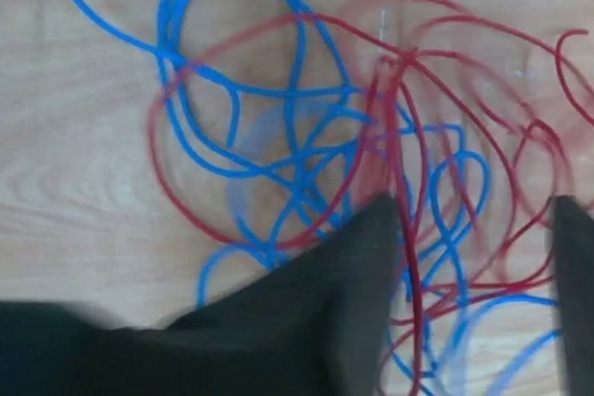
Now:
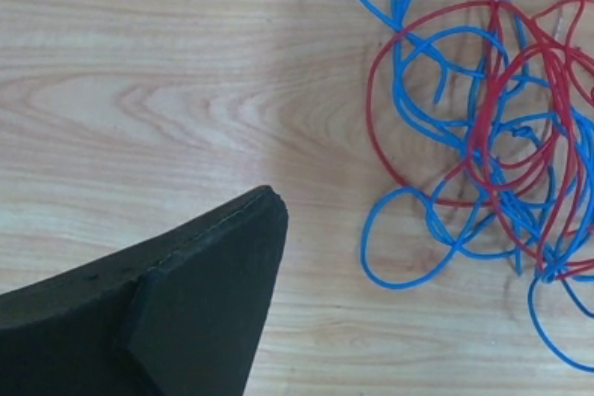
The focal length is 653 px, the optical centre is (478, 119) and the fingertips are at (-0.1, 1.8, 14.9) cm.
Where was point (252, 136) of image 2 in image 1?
[8, 218]
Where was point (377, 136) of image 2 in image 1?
[174, 188]
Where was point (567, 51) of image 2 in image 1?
[395, 52]
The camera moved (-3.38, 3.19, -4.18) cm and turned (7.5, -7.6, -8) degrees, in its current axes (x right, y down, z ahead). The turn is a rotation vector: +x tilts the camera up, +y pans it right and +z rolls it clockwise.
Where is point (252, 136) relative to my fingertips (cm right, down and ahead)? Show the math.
Match in image 1: (8, 218)
Lens distortion: small
Corrected for the turn = (8, 218) rotated by (-7.5, 7.6, 8) degrees = (106, 238)
Parallax in x = 106 − 252 = -146 px
Pixels from centre = 106 − 478 = -372 px
Depth = (focal length × move right − pixels from centre × move ahead) ÷ parallax = (653 × (-3.38) − (-372) × (-4.18)) ÷ (-146) = (-2207.14 − 1554.96) ÷ (-146) = -3762.1 ÷ (-146) = 25.8 cm
Right of the camera = (x − centre x) × depth ÷ focal length = (252 − 478) × 25.8 ÷ 653 = -8.9 cm
Down from the camera = (y − centre y) × depth ÷ focal length = (136 − 119) × 25.8 ÷ 653 = 0.7 cm
Offset = (right, down, depth) − fingertips = (-8.9, 0.7, 25.8) − (-0.1, 1.8, 14.9) = (-8.8, -1.1, 10.9) cm
Between the fingers? no
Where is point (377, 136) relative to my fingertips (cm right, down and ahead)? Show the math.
Match in image 1: (174, 188)
Lens distortion: small
Corrected for the turn = (174, 188) rotated by (-7.5, 7.6, 8) degrees = (257, 234)
Parallax in x = 257 − 377 = -120 px
Pixels from centre = 257 − 478 = -221 px
Depth = (focal length × move right − pixels from centre × move ahead) ÷ parallax = (653 × (-3.38) − (-221) × (-4.18)) ÷ (-120) = (-2207.14 − 923.78) ÷ (-120) = -3130.92 ÷ (-120) = 26.1 cm
Right of the camera = (x − centre x) × depth ÷ focal length = (377 − 478) × 26.1 ÷ 653 = -4.0 cm
Down from the camera = (y − centre y) × depth ÷ focal length = (136 − 119) × 26.1 ÷ 653 = 0.7 cm
Offset = (right, down, depth) − fingertips = (-4.0, 0.7, 26.1) − (-0.1, 1.8, 14.9) = (-3.9, -1.1, 11.2) cm
Between the fingers? no
